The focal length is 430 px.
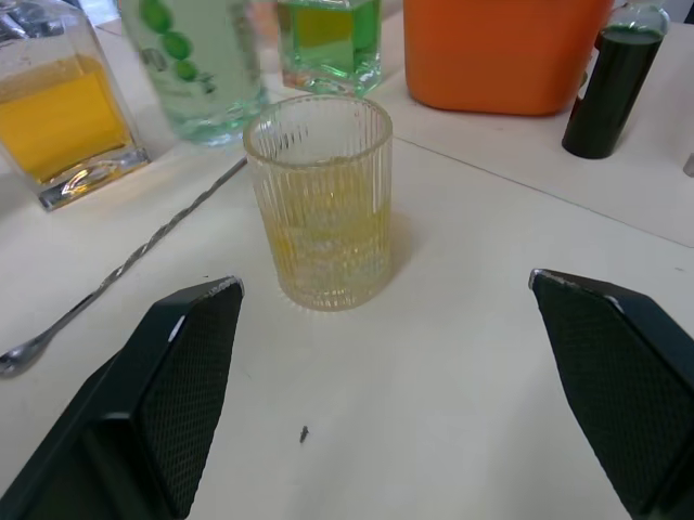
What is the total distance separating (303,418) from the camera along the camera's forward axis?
0.192 m

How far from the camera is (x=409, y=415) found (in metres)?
0.191

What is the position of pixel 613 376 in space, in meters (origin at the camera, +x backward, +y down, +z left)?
(-0.073, 0.021, -0.046)

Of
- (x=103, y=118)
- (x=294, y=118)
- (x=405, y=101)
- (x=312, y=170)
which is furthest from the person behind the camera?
(x=405, y=101)

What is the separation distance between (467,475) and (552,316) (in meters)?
0.106

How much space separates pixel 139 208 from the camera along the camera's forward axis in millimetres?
310

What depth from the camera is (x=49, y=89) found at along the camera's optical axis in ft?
0.910

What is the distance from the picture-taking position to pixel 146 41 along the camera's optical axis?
305 mm

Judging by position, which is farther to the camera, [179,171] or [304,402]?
[179,171]

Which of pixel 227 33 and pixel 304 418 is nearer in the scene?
pixel 304 418

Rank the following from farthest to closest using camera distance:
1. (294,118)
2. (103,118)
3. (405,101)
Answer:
1. (405,101)
2. (103,118)
3. (294,118)

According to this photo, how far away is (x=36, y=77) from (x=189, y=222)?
131mm

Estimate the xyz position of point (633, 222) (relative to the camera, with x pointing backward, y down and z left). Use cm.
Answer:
(-27.0, -2.1, -18.3)

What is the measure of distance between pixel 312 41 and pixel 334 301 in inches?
10.79

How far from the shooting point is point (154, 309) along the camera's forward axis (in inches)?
2.87

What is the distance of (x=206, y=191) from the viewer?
32.1cm

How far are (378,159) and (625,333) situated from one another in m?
0.133

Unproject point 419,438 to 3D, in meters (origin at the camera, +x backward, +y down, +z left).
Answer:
(-0.183, 0.079, -0.031)

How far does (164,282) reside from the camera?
0.256 meters

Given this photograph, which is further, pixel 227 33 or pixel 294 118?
pixel 227 33

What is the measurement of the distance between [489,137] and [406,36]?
0.110m

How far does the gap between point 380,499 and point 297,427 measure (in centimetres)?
4.6

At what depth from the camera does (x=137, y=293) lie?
9.86 inches
